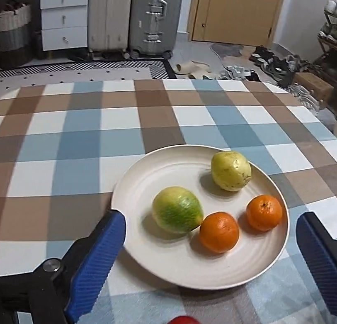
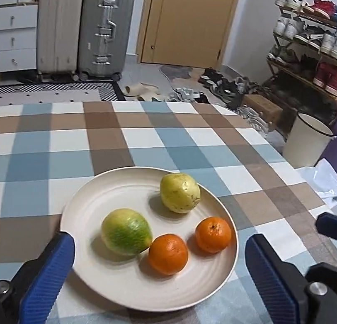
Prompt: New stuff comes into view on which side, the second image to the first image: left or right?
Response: left

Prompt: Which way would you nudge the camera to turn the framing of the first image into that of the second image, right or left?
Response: right

